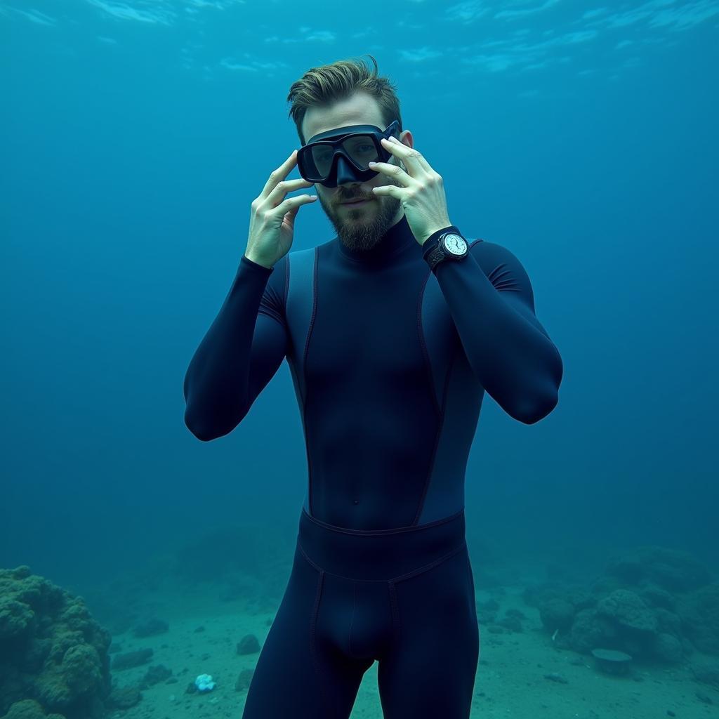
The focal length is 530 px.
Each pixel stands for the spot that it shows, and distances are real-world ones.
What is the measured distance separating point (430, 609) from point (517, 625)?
1127cm

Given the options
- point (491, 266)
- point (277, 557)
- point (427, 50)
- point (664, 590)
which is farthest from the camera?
point (427, 50)

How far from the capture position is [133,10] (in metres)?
32.1

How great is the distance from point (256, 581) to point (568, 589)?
9.26m

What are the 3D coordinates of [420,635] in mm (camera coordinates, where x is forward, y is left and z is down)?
(2043, -233, 1061)

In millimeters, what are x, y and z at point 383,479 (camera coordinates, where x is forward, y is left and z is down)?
(2141, -95, 482)

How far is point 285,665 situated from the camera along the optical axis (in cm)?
209

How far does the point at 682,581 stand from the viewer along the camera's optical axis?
1449 centimetres

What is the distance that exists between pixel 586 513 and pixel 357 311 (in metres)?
35.5

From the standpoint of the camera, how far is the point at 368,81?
7.07ft

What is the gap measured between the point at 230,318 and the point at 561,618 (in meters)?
11.8

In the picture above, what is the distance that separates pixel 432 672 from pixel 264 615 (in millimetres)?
13135

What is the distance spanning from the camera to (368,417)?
2.15 m

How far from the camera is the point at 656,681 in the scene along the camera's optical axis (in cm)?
912

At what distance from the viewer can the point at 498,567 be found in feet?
60.4

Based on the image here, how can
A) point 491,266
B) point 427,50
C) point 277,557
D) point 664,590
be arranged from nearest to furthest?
point 491,266 → point 664,590 → point 277,557 → point 427,50

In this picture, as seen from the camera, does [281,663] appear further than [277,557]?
No

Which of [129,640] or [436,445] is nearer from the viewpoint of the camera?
[436,445]

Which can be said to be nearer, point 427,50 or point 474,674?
point 474,674

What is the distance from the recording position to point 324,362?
2.21 m

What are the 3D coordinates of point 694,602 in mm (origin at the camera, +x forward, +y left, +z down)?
(12984, -8169, 5941)

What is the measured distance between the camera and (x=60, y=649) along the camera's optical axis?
768 centimetres

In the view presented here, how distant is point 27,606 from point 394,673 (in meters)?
7.59
